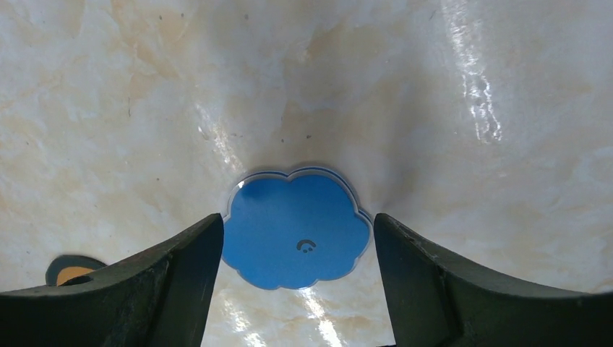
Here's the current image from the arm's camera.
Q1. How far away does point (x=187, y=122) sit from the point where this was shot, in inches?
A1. 6.0 inches from the camera.

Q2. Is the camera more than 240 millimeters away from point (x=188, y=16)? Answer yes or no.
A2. No

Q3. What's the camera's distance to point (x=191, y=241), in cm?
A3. Its depth is about 10.4 centimeters.

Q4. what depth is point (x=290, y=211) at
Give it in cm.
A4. Depth: 16.4 centimeters.

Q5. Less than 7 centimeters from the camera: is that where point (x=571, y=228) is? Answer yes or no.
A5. No

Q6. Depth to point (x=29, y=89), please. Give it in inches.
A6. Estimated at 6.4 inches.

